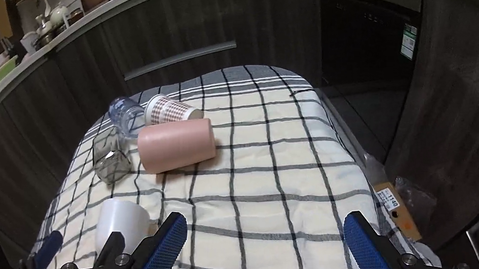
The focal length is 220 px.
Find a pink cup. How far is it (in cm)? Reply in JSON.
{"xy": [176, 144], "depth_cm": 27.7}
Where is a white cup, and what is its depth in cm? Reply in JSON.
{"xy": [125, 217], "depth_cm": 19.9}
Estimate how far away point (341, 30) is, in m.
0.686
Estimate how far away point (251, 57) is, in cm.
95.6
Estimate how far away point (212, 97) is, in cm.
44.7
